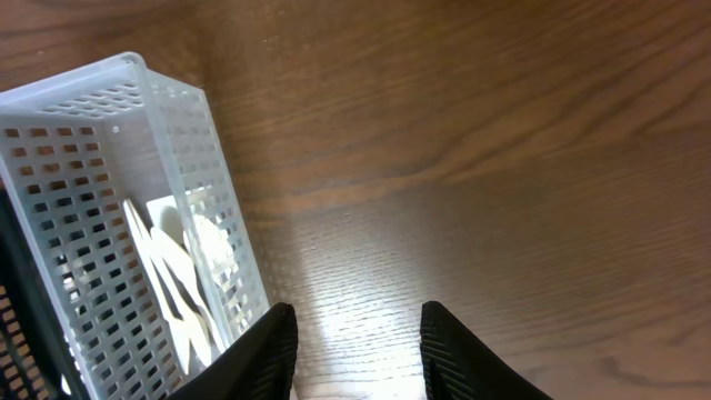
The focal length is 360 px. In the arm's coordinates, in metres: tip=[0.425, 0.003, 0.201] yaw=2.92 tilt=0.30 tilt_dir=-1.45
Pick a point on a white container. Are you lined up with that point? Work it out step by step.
White container: at (109, 140)
Going straight down, the gripper lands at: (379, 202)
Error right in the image ≈ -0.240 m
Error up in the image ≈ 0.050 m
Image right, in the arm's axes = (cos(yaw), sin(yaw)) = (cos(2.92), sin(2.92)) = (-0.976, 0.220)
Image up, in the arm's axes = (-sin(yaw), cos(yaw)) = (-0.220, -0.976)
Move = error right × image right + error up × image up = -0.240 × (-0.976, 0.220) + 0.050 × (-0.220, -0.976) = (0.223, -0.102) m
New position = tip + move = (0.425, 0.003) + (0.223, -0.102) = (0.648, -0.099) m
Distance to move = √(0.223² + (-0.102)²) = 0.245 m
Lined up (within 0.02 m)? 0.245 ≥ 0.02, so no
